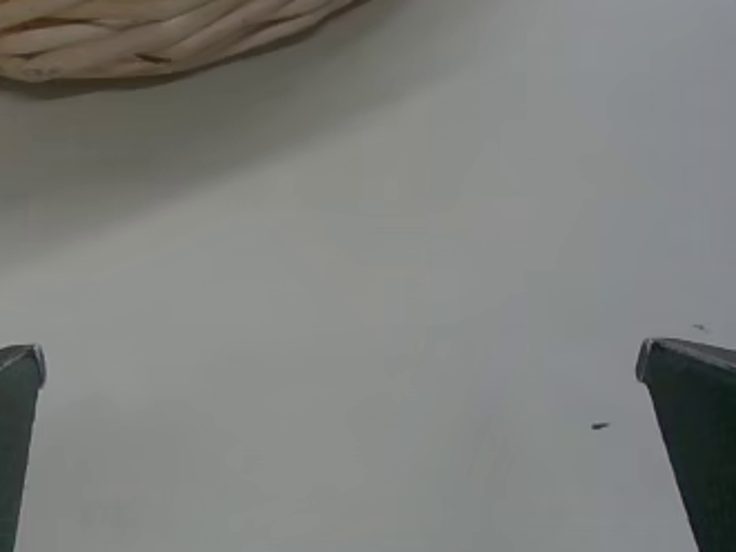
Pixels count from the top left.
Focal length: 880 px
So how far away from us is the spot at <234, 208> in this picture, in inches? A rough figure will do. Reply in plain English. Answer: Depth: 7 inches.
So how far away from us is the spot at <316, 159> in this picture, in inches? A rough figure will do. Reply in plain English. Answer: Depth: 8 inches.
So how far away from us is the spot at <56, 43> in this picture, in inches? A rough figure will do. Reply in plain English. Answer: Depth: 7 inches.
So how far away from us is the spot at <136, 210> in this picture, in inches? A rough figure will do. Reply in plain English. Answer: Depth: 7 inches.
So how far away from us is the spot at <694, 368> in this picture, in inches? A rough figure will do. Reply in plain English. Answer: Depth: 4 inches.
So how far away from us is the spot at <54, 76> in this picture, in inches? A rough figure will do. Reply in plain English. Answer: Depth: 8 inches.
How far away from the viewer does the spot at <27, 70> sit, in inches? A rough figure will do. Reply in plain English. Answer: Looks like 7 inches.
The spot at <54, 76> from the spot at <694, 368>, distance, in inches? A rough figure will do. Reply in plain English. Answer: The distance is about 6 inches.
